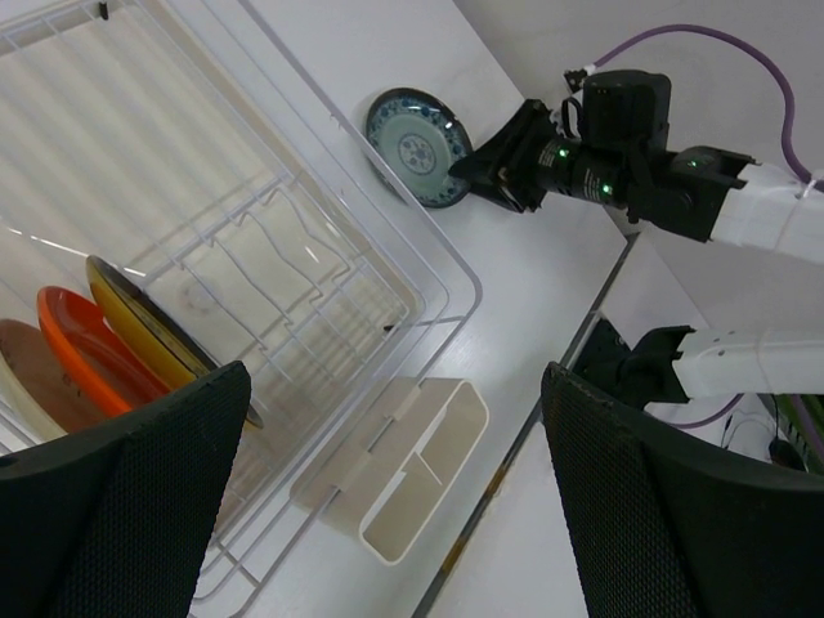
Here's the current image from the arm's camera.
If you covered the left half of this photo with your hand, would most of the yellow plate at (159, 341) still be visible? No.
Would the orange plate at (98, 361) appear on the left or right if this photo were shown mirrored? Right.
